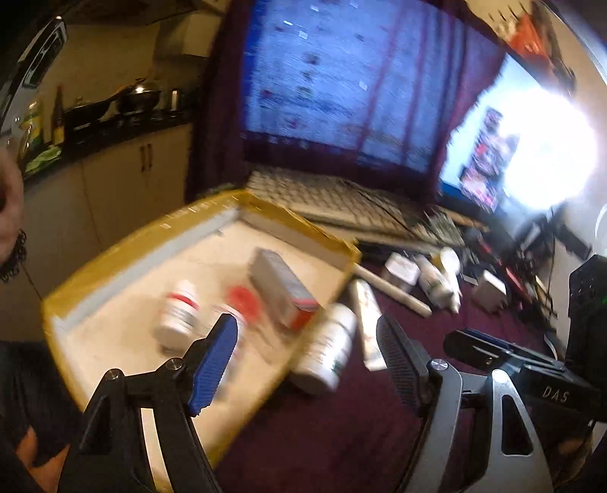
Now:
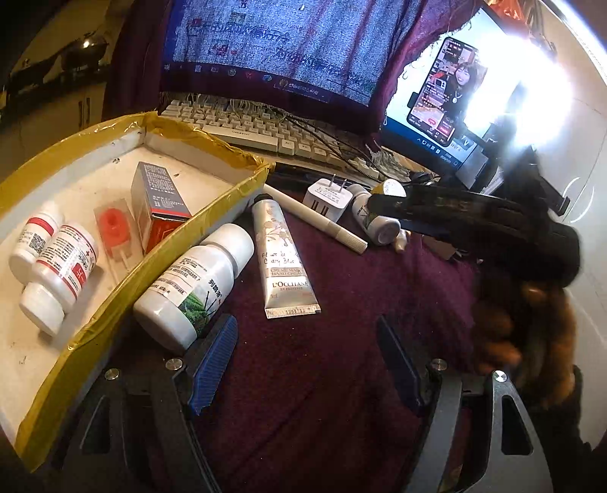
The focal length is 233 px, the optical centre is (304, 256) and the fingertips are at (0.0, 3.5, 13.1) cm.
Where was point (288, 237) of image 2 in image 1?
[377, 310]
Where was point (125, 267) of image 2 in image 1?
[262, 336]
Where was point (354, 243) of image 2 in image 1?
[422, 310]
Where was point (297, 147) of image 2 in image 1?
[370, 222]
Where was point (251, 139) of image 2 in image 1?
[333, 216]
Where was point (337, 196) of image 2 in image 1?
[408, 273]
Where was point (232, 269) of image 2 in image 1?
[350, 338]
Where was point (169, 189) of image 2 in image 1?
[293, 278]
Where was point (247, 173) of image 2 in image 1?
[343, 258]
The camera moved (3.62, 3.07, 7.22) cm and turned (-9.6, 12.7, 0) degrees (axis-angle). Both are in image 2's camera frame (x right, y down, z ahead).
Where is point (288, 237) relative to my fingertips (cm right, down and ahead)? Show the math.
Match in image 1: (377, 310)
Lens distortion: too large to triangulate
Depth ≈ 16.9 cm
Right of the camera = (x − centre x) × depth ÷ focal length = (288 − 304) × 16.9 ÷ 233 = -1.2 cm
Down from the camera = (y − centre y) × depth ÷ focal length = (237 − 256) × 16.9 ÷ 233 = -1.4 cm
From the fingertips = (right, down, depth) − fingertips = (-1.2, -1.4, 16.9) − (0.0, 3.5, 13.1) = (-1.2, -4.9, 3.8) cm
Is that point where the fingertips would close? no
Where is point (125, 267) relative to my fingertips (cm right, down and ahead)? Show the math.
Match in image 1: (262, 336)
Lens distortion: too large to triangulate
Depth ≈ 11.7 cm
Right of the camera ≈ -11.5 cm
Down from the camera ≈ 0.7 cm
From the fingertips = (right, down, depth) − fingertips = (-11.5, 0.7, 11.7) − (0.0, 3.5, 13.1) = (-11.5, -2.8, -1.4) cm
Is that point where the fingertips would close? no
